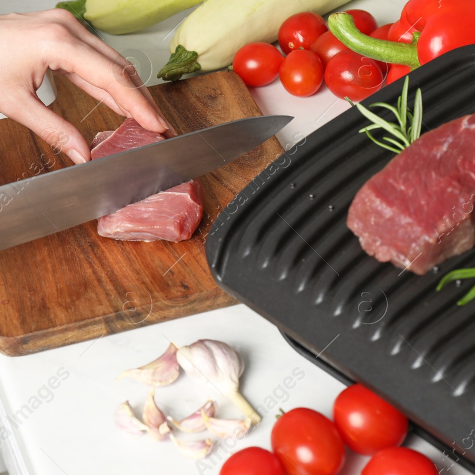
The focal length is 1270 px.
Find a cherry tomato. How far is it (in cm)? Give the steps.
Location: (308, 444)
Edges: (278, 418), (338, 472)
Size in the image = sqrt((338 - 278)**2 + (472 - 418)**2) = 81 px
Actual size ~ 4.0 cm
Depth = focal length * actual size / size in the image = 1270 * 4.0 / 81 = 62.7 cm
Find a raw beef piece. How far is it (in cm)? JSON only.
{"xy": [450, 188], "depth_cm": 64.0}
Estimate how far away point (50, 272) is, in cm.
75.3
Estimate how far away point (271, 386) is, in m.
0.698
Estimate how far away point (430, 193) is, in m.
0.641
